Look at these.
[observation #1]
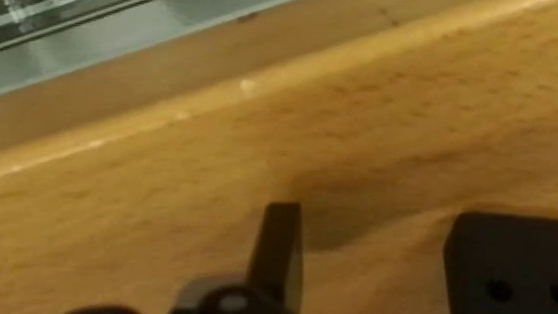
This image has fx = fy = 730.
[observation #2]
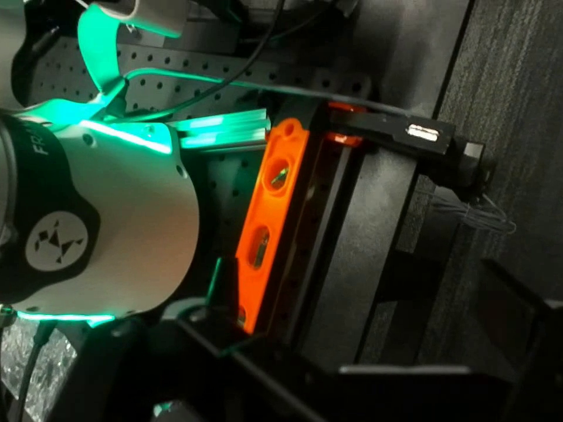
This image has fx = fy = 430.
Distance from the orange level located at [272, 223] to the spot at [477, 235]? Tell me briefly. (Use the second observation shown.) 77.2 cm
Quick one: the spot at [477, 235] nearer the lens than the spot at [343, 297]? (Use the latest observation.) No.
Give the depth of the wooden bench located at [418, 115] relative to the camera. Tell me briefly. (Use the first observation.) Around 15.1 cm.
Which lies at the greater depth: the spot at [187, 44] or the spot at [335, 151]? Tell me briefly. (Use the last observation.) The spot at [187, 44], I'd say.
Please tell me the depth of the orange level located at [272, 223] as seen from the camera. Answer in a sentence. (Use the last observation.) The orange level located at [272, 223] sits about 30.9 cm away.
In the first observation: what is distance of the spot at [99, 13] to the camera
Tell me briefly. 22.4 cm from the camera.
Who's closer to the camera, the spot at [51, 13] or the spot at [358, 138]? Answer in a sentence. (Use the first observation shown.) That's the spot at [358, 138].
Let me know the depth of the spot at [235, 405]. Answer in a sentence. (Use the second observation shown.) That's 9.6 cm.
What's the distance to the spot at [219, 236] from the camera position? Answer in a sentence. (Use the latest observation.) That's 36.4 cm.
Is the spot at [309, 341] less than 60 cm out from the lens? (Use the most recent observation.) Yes.
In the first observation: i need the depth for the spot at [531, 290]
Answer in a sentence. I'd estimate 14.9 cm.
